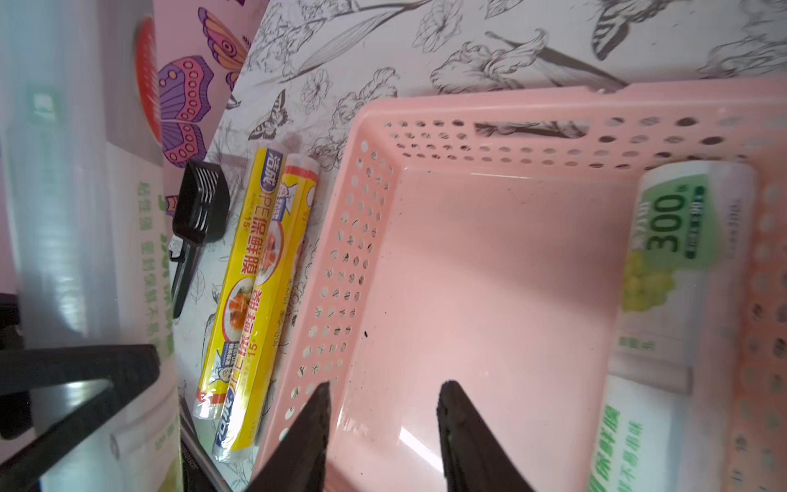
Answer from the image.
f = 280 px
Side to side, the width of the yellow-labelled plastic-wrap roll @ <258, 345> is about 3.8 centimetres.
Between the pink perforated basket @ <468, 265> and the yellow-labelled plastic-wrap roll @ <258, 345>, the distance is 22.4 centimetres.
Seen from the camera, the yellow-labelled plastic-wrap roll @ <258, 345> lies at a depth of 28.6 centimetres.
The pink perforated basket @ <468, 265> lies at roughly 24.0 centimetres from the camera.
